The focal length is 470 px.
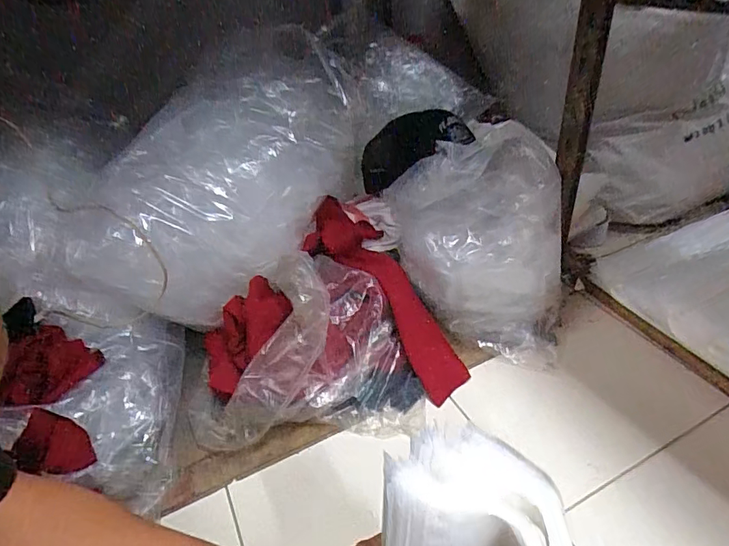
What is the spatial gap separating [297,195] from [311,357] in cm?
21.9

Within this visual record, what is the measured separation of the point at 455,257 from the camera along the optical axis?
61.1cm

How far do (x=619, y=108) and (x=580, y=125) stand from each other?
33.5cm

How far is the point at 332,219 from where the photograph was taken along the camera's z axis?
70.1 centimetres

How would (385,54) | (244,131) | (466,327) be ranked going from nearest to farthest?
(244,131) < (466,327) < (385,54)

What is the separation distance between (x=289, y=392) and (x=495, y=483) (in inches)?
15.49

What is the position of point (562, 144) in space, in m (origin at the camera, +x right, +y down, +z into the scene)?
(0.257, -0.166, 0.611)

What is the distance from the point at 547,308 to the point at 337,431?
33.4 centimetres

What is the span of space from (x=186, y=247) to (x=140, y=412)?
8.21 inches

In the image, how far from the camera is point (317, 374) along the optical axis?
60.5 centimetres

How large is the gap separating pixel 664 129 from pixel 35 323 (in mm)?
1077

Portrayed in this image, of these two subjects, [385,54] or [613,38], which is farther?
[385,54]

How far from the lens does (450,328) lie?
2.283 feet

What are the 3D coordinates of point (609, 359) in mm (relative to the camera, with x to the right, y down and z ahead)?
(346, 122, 666)

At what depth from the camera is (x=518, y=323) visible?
681 millimetres

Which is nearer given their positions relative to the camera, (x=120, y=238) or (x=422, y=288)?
(x=120, y=238)

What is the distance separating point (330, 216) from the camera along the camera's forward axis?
0.700 metres

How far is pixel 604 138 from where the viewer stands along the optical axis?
35.24 inches

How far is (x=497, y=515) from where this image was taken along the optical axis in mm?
226

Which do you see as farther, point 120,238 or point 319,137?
point 319,137

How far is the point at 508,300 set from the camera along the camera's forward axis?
2.129 feet

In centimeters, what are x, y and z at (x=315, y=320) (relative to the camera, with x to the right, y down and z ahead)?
(-6.0, 5.8, 58.1)

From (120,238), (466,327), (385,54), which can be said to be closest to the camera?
(120,238)
